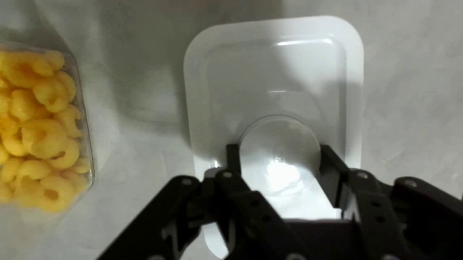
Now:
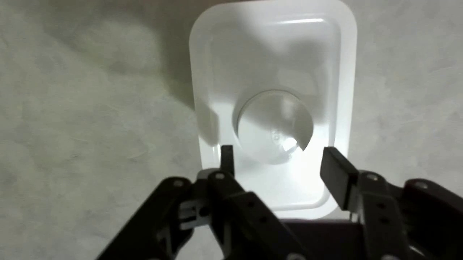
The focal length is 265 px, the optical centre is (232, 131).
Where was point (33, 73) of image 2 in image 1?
out of view
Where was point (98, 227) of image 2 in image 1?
out of view
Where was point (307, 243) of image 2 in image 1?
on the gripper
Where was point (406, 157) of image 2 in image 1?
hidden
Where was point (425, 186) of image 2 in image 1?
on the gripper
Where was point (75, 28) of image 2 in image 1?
out of view
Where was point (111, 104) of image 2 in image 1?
out of view
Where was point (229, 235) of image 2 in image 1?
on the gripper
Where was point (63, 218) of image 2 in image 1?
out of view
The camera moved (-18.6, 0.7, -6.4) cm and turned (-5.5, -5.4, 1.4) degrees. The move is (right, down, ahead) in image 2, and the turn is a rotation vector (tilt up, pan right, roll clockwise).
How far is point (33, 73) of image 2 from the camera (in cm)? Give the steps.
Same point in image 1: out of view, so can't triangulate
Depth ≈ 32.3 cm
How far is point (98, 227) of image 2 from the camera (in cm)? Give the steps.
Same point in image 1: out of view, so can't triangulate
Depth ≈ 39.8 cm
